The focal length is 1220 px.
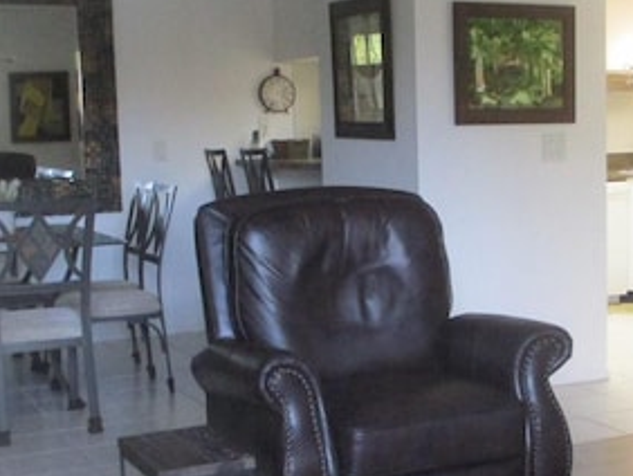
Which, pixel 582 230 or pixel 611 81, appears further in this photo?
pixel 611 81

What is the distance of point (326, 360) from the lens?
12.6 ft

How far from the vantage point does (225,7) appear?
7927mm

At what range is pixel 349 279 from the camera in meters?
3.94

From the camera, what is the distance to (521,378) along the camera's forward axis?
355 cm

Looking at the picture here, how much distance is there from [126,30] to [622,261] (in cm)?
363

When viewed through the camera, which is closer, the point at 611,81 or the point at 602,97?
the point at 602,97

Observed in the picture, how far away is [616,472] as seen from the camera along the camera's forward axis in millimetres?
4410

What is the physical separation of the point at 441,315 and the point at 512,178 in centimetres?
191

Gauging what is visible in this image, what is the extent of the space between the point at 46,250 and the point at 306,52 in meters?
2.66

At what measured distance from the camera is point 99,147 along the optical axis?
25.1ft

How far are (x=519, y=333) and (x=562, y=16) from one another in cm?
260

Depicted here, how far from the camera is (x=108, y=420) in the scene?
551cm

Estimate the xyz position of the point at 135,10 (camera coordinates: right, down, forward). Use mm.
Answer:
(-1104, -1402, 7710)

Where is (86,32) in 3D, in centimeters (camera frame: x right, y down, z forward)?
(-138, -124, 758)

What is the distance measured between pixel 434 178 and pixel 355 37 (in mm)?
943

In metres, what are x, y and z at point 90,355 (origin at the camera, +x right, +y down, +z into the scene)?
(-0.98, 0.52, 5.40)

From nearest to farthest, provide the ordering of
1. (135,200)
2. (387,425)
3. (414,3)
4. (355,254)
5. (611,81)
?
1. (387,425)
2. (355,254)
3. (414,3)
4. (135,200)
5. (611,81)

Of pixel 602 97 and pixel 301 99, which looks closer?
pixel 602 97

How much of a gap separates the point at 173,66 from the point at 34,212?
273 cm

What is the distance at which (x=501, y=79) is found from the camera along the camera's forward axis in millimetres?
5669

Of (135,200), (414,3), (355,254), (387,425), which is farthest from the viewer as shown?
(135,200)

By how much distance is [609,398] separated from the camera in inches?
219
